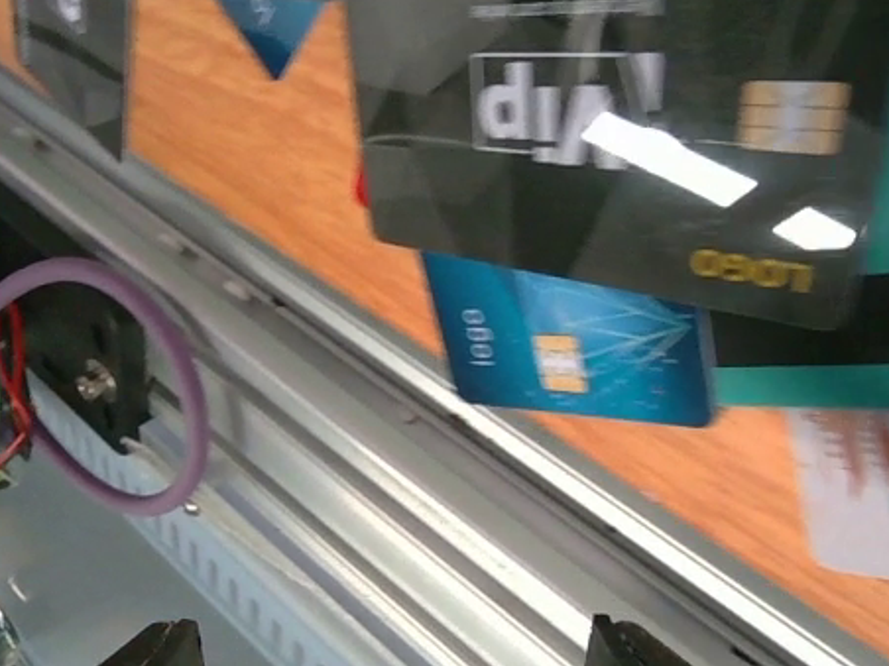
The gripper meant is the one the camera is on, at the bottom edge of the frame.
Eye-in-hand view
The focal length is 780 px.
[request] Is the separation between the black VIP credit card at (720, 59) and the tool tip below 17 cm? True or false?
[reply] True.
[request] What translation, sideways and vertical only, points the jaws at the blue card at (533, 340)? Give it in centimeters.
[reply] 2.4 cm right, then 2.0 cm up.
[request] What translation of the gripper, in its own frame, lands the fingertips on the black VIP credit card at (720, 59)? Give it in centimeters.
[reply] 4.1 cm right, then 6.7 cm up, then 3.5 cm forward.
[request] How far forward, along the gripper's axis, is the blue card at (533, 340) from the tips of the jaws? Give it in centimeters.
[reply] 5.7 cm.
